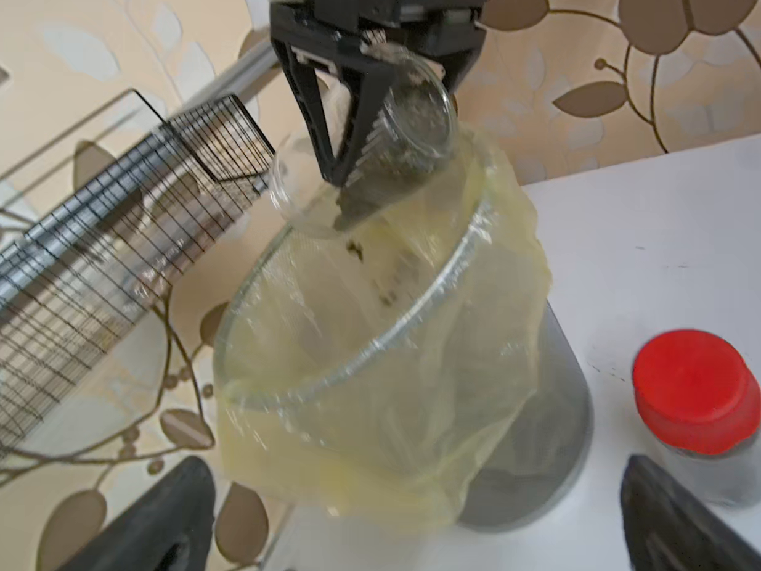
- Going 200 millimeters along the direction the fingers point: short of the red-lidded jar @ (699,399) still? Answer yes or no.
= no
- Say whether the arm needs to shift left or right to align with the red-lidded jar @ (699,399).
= right
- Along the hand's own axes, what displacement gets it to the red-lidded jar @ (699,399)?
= right: 172 millimeters / down: 105 millimeters / forward: 122 millimeters
